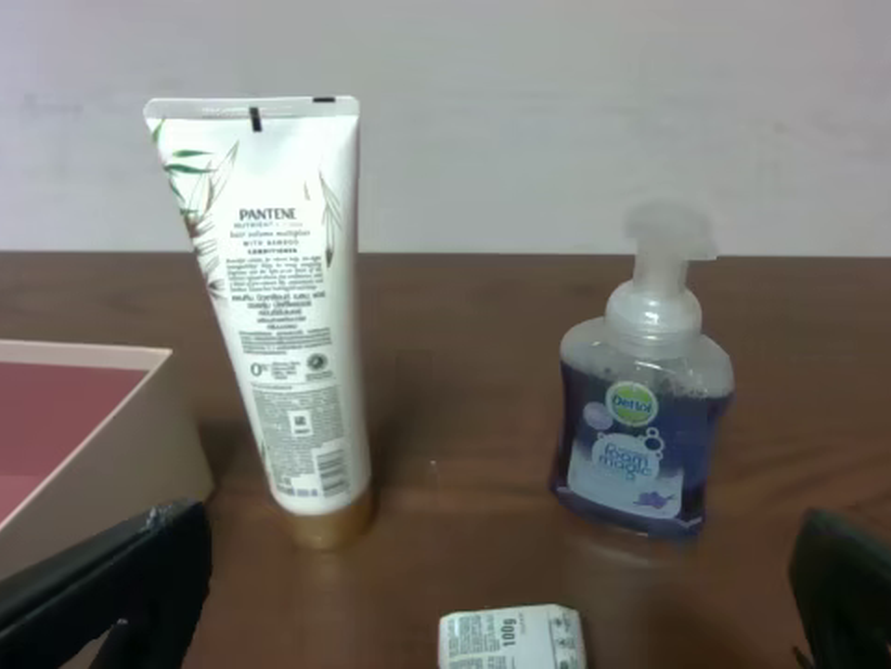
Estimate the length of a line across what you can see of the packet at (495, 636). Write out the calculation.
True size ≈ 5.5 cm
Edge pixels: (439, 636), (581, 636)
Size in pixels = 581 − 439 = 142 px
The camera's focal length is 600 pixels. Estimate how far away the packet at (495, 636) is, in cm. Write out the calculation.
Depth = focal length × true size / size in pixels = 600 × 5.5 / 142 = 23.2 cm
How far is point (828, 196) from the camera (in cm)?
57.5
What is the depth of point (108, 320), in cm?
49.3
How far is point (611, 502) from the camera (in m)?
0.31
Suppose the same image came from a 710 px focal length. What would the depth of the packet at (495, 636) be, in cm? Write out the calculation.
Depth = focal length × true size / size in pixels = 710 × 5.5 / 142 = 27.5 cm
